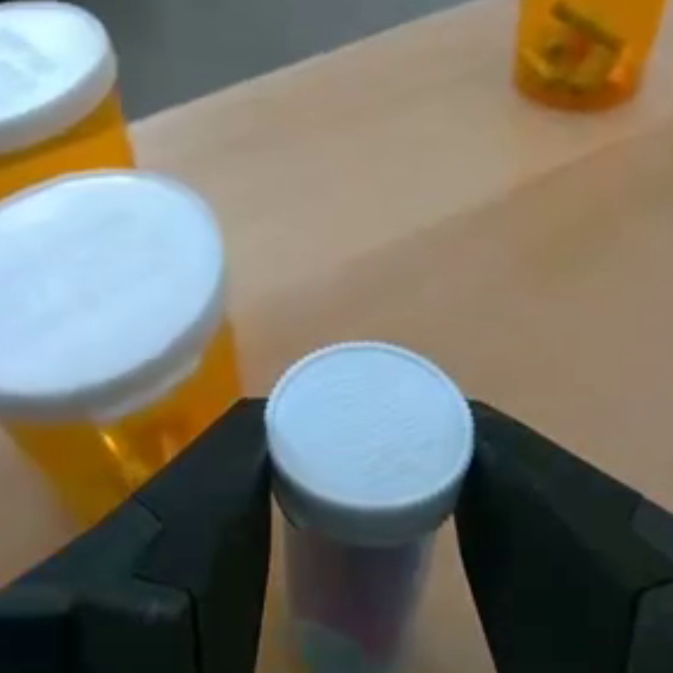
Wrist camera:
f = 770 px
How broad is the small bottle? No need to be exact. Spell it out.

two centimetres

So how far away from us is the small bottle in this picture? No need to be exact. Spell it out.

nine centimetres

